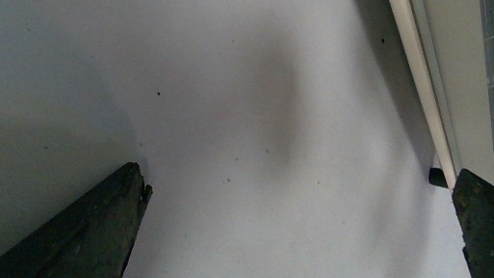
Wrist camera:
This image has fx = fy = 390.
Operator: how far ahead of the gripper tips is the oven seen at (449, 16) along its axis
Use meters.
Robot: The oven seen at (449, 16) is 0.093 m ahead.
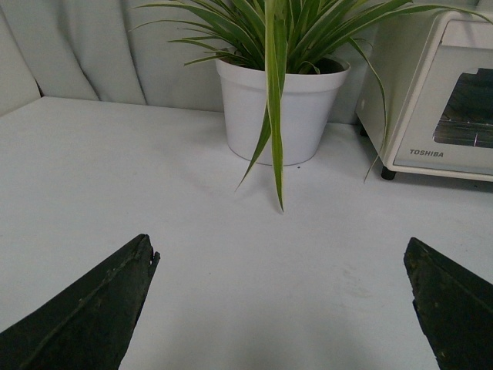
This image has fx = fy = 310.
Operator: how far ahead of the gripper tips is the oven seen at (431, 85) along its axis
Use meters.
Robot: The oven seen at (431, 85) is 0.249 m ahead.
